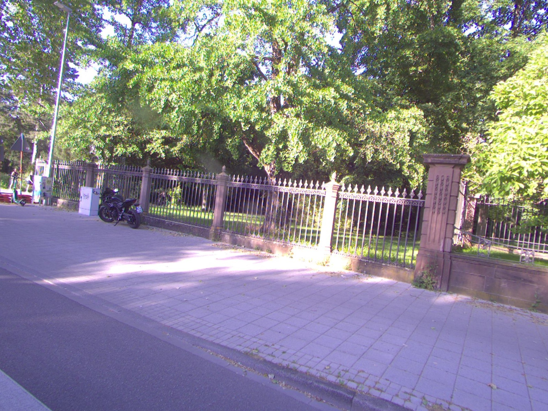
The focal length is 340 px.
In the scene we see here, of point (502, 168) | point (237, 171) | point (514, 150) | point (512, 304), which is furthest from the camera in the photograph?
point (237, 171)

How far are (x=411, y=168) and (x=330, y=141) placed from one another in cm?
349

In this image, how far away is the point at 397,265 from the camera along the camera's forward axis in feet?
24.4

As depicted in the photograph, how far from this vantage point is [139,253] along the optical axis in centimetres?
789

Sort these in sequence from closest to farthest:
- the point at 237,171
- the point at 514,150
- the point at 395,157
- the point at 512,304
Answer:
the point at 514,150 < the point at 512,304 < the point at 395,157 < the point at 237,171

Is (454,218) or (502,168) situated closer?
(502,168)

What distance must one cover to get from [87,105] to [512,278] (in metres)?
18.6

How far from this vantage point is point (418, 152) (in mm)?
12719

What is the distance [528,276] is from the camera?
19.7 feet

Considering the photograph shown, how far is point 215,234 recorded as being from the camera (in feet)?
33.7

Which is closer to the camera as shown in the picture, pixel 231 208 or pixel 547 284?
pixel 547 284

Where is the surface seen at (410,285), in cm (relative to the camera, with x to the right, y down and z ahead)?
(289, 164, 696)

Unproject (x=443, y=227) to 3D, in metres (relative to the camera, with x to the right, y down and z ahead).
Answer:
(3.49, 0.43, 6.78)

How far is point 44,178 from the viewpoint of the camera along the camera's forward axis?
51.1 feet

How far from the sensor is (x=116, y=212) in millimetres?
11458

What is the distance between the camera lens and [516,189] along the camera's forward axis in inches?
201

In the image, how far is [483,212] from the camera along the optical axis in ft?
69.7

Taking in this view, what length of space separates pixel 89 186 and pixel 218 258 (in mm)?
9230

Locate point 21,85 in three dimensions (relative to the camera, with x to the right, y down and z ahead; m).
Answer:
(-17.07, -7.76, 24.08)

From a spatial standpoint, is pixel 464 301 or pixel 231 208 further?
pixel 231 208

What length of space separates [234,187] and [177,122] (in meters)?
2.46

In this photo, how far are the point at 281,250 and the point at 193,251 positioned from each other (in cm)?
227

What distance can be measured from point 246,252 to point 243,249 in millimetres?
493
